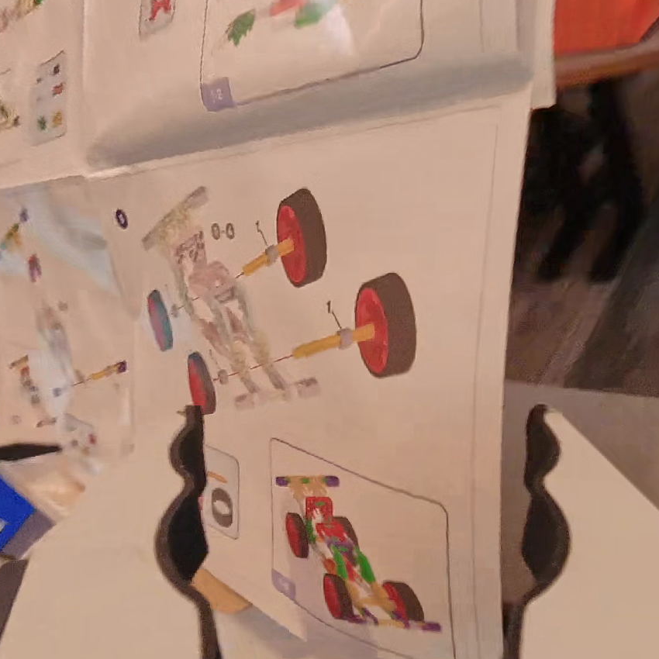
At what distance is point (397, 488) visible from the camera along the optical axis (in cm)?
15.0

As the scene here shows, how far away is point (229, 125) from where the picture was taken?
0.626 ft

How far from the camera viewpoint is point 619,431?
0.38 metres

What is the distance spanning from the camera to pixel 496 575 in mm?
131

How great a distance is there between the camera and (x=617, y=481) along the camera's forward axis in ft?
0.33
